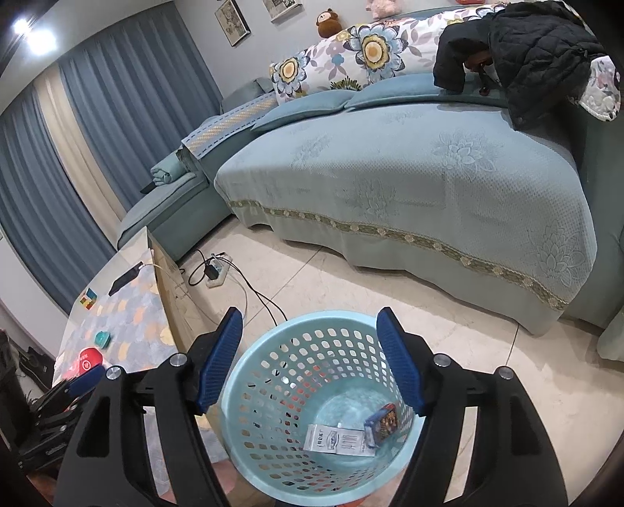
[INFO] front-most of the spot at (151, 319), the spot at (423, 122): the spot at (151, 319)
[INFO] camera-nearest of the spot at (169, 339) and the spot at (401, 209): the spot at (169, 339)
[INFO] lens-to-spot at (253, 65) distance: 153.8 centimetres
[INFO] closer: the spot at (146, 274) or the spot at (178, 414): the spot at (178, 414)
[INFO] range the spot at (423, 122) to the spot at (146, 274): 83.5 centimetres
